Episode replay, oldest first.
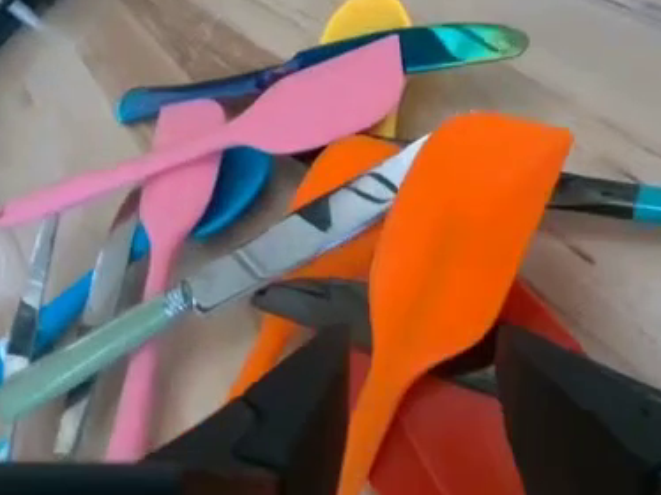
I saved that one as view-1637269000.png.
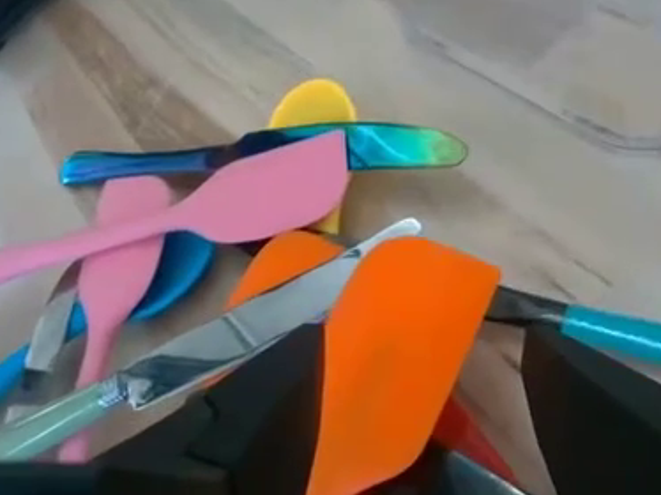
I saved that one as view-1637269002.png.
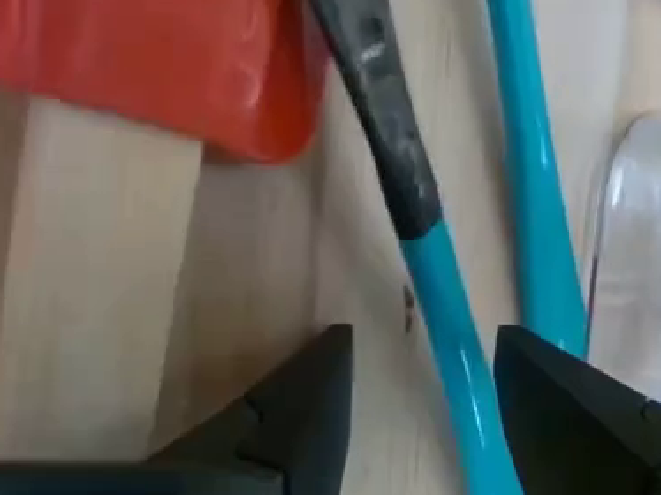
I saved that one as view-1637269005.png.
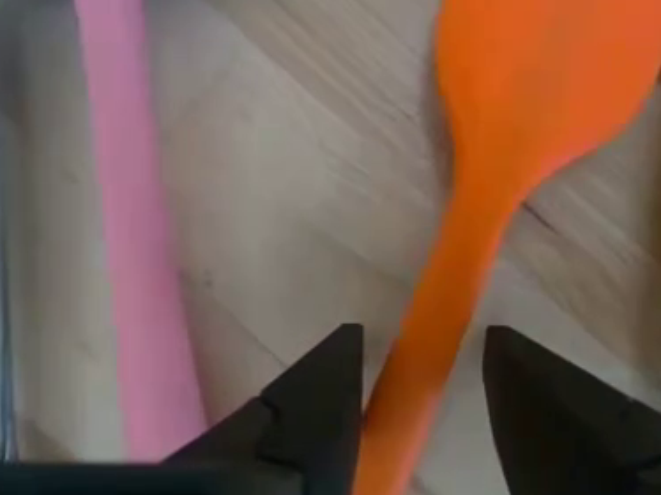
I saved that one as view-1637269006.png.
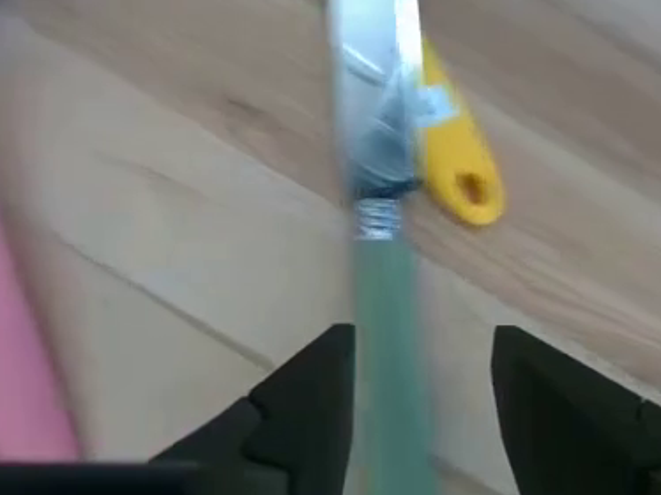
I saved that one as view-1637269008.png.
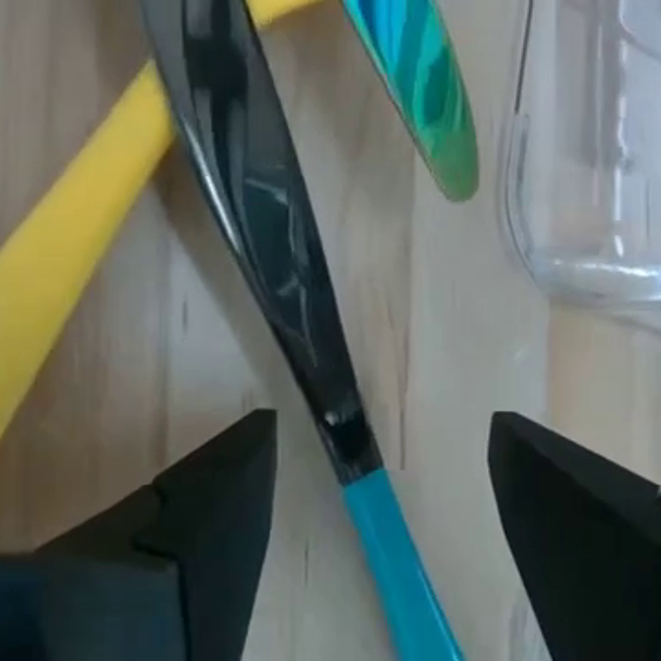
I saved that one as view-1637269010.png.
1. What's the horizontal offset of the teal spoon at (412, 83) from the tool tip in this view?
Probably 0.5 cm to the right.
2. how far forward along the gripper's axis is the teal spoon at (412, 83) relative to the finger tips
2.7 cm ahead.
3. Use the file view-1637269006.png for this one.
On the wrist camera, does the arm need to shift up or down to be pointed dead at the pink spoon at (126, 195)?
Up from the camera's view.
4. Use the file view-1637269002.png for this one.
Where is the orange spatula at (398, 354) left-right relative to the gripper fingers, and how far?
Roughly 0.4 cm to the left.
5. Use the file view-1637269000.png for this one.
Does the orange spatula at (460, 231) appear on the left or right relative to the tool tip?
Pretty sure it's right.
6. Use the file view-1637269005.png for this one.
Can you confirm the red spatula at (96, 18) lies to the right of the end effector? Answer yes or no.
No.
